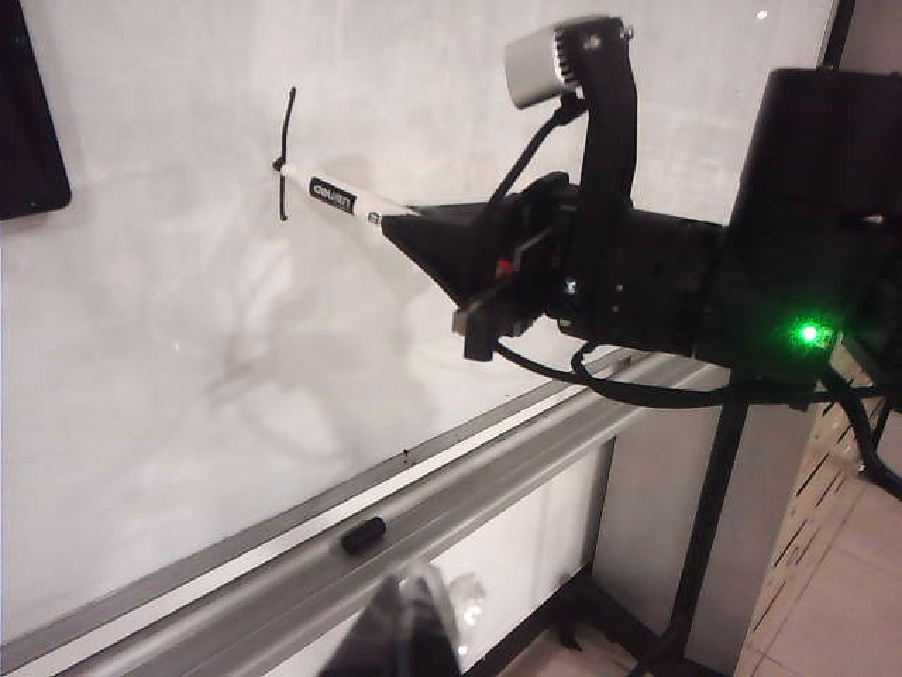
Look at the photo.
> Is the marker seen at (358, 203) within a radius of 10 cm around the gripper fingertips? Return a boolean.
false
